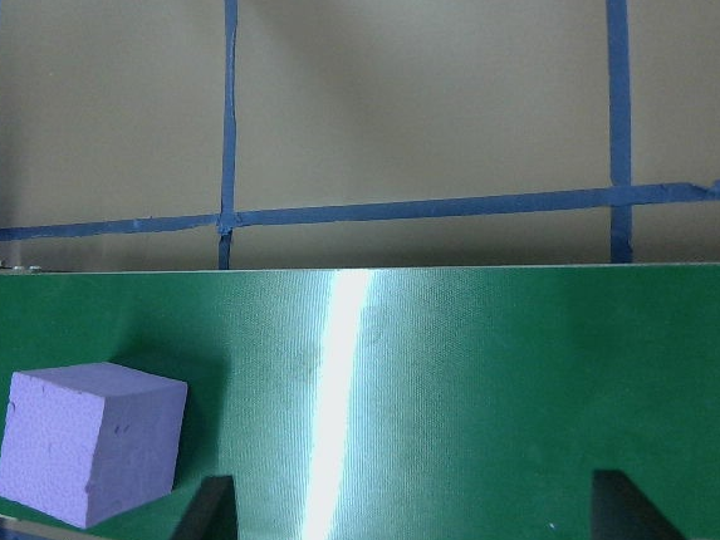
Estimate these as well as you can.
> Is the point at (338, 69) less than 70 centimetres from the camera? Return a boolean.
true
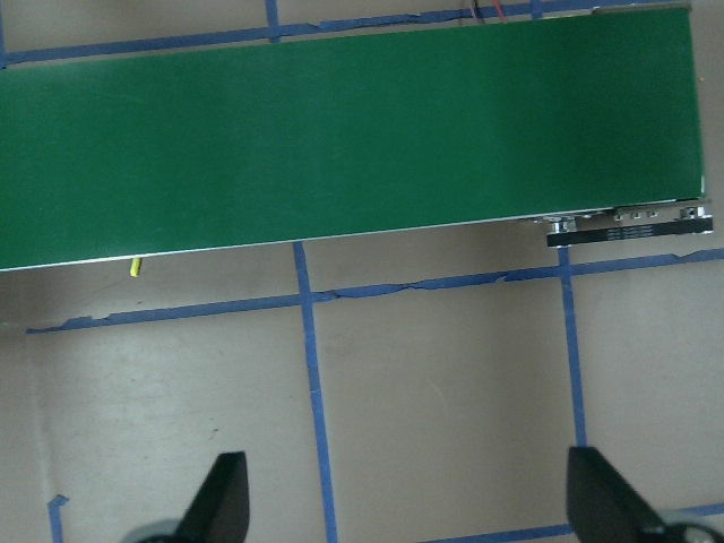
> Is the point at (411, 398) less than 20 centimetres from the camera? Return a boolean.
false
